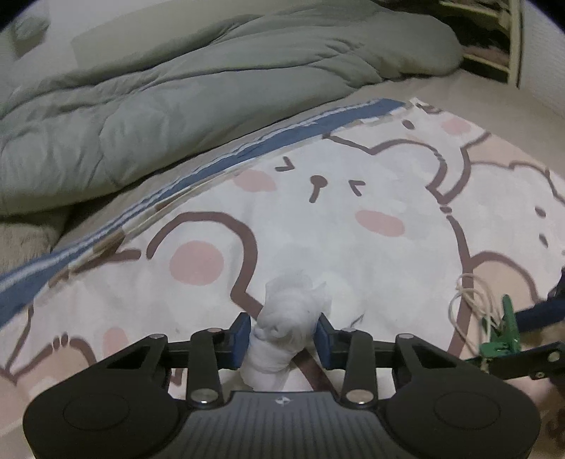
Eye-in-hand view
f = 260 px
Could you check if the surface at x=293, y=151 is closer to the camera than 0.1 metres? Return a boolean.
false

The surface at x=148, y=271 from the surface at x=91, y=276, distance?
~0.074 metres

The surface at x=386, y=290 is how far from the camera?
~0.190 metres

Please report the distance between the lens and the surface at x=91, y=276.
~0.218 metres

Please report the distance between the lens and the surface at x=438, y=209.
~0.240 metres

